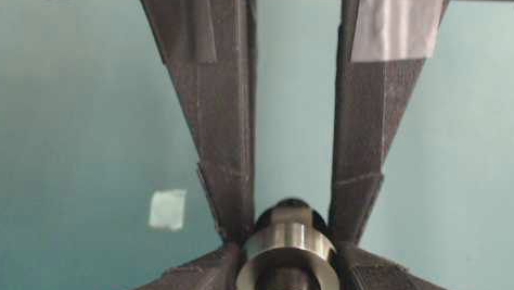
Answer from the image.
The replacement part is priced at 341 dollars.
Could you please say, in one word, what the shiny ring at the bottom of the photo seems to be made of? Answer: Metal
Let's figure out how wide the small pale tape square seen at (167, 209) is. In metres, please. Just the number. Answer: 0.010
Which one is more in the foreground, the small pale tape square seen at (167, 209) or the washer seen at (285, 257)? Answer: washer
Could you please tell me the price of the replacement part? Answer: The replacement part is priced at 341 dollars.
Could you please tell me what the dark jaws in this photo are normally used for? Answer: Gripping and holding objects
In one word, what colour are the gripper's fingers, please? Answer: Black
